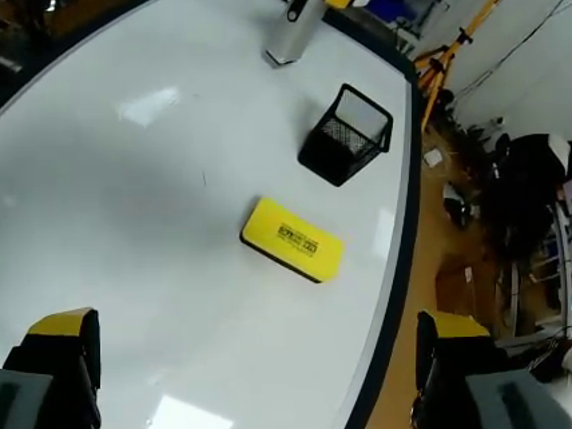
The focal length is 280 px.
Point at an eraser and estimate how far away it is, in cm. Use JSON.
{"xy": [292, 239], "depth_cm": 28.6}
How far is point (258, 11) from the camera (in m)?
0.524
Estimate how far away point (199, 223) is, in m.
0.292
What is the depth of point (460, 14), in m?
1.444
